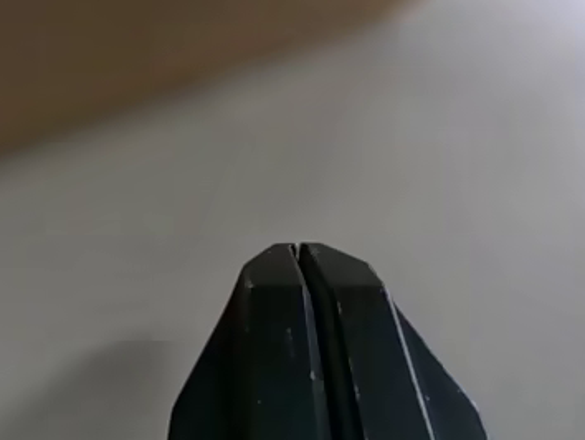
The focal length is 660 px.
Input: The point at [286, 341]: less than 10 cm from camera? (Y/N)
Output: Y
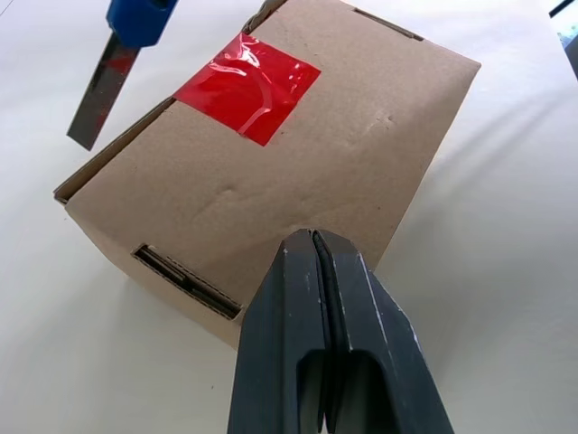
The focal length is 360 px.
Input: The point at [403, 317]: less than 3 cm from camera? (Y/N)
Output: N
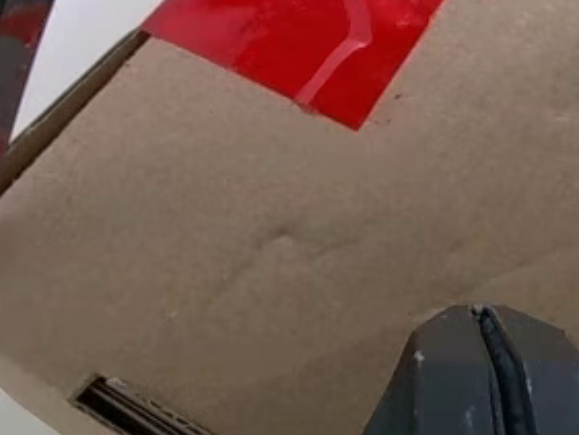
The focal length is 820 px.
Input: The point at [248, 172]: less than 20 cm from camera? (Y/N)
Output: Y
